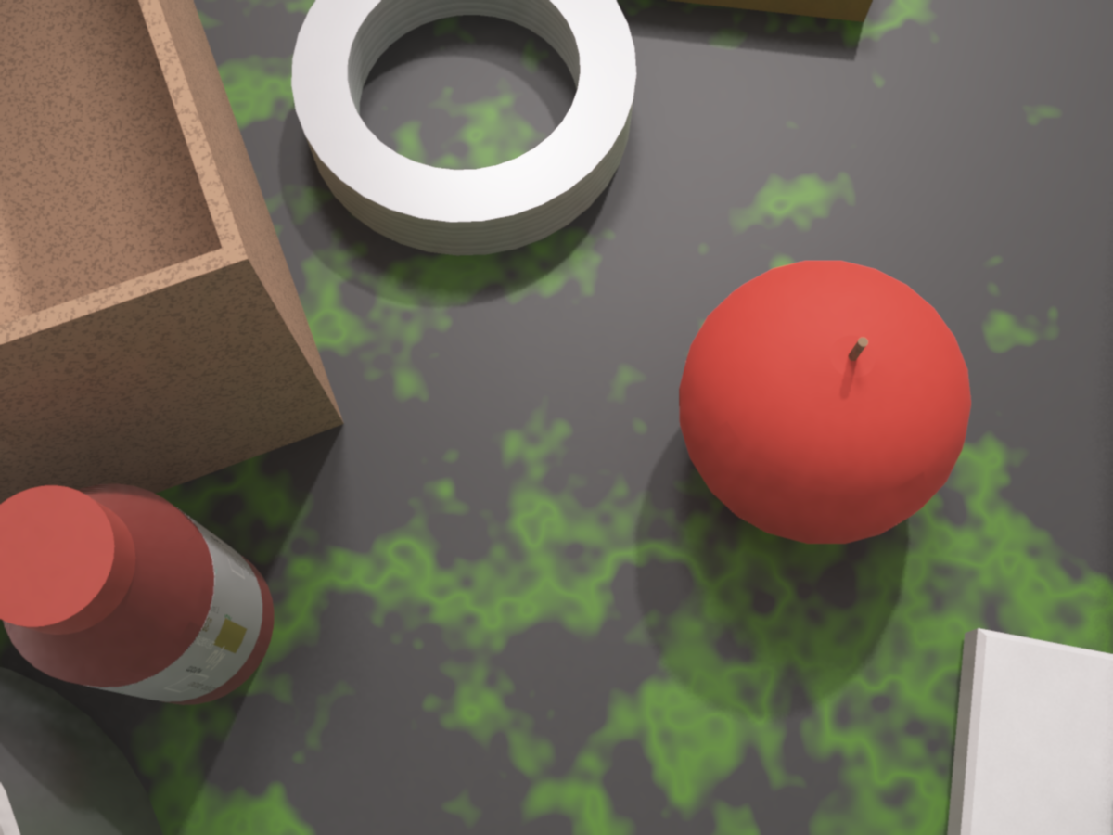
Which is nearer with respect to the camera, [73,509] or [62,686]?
[73,509]

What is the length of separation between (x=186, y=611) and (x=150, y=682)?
0.03 meters

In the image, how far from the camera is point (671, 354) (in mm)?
371

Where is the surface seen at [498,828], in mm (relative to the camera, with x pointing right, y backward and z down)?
(-16, -327, 116)

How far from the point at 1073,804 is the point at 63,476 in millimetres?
291

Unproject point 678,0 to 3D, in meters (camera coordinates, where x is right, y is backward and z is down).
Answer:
(0.043, -0.410, -0.148)

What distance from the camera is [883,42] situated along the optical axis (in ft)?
1.33

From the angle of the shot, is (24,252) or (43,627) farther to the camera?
(24,252)

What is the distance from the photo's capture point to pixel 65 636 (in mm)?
253

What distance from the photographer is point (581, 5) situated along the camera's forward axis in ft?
1.25

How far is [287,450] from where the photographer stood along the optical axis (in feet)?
1.18

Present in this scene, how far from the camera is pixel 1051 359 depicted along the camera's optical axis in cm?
37.1

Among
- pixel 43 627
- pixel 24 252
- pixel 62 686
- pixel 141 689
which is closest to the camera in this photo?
pixel 43 627

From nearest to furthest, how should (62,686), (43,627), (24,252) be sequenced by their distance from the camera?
(43,627) → (62,686) → (24,252)

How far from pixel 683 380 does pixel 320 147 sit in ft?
0.46

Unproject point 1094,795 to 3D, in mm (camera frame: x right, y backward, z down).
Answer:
(148, -316, 104)

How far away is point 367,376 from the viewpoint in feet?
1.21

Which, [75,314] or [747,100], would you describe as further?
[747,100]

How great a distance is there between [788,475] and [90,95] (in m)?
0.27

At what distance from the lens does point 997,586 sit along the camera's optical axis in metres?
0.35

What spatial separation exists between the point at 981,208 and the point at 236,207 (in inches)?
9.76

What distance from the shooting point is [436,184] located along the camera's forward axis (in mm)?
362

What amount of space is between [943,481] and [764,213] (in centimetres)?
11.8
